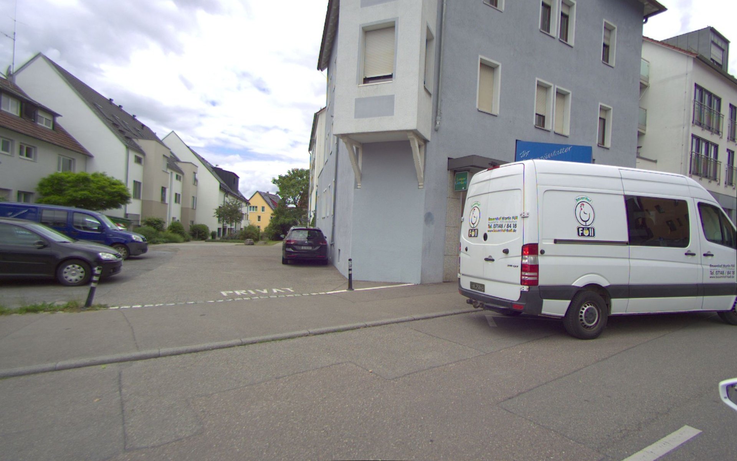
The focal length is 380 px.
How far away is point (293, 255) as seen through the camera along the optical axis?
1416 cm

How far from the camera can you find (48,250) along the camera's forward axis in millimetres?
8643

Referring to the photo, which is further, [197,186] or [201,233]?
[197,186]

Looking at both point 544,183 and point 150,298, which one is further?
point 150,298

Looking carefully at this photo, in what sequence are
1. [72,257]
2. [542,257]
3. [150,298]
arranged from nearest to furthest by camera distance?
[542,257] < [150,298] < [72,257]

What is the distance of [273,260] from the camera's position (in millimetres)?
15083

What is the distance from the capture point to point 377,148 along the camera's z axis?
10827mm

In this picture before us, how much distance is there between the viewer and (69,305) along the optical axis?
21.7 feet

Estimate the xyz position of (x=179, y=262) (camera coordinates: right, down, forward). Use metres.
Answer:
(-6.64, 0.99, 13.11)

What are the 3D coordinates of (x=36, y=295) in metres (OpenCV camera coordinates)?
(-6.52, 1.16, 7.35)

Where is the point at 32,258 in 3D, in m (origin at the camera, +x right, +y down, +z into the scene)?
(-7.58, 0.54, 8.45)

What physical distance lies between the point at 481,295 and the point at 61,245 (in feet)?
31.1

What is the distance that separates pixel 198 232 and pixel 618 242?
4519cm

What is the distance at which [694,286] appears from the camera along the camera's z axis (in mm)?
6301

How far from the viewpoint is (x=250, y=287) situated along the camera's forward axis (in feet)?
29.2

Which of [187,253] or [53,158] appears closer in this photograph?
[187,253]

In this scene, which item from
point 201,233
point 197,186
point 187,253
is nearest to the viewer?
point 187,253

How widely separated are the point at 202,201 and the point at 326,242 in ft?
130

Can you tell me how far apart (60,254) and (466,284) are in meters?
9.16

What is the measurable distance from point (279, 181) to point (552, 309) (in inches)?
2009

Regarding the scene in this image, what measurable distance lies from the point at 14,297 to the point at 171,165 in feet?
123

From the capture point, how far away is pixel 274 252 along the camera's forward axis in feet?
60.1

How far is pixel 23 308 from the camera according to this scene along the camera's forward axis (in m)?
6.32
